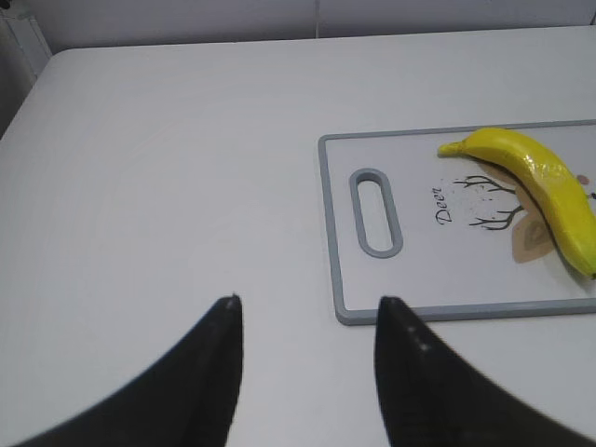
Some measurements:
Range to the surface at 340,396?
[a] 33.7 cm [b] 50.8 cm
[a] 33.7 cm
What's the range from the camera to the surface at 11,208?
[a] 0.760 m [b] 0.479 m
[b] 0.479 m
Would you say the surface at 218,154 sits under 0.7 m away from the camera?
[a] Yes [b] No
[a] Yes
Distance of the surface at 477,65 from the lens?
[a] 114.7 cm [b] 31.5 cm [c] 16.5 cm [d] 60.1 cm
[d] 60.1 cm
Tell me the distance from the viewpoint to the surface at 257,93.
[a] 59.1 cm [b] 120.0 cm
[a] 59.1 cm
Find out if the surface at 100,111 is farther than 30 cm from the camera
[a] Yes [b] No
[a] Yes
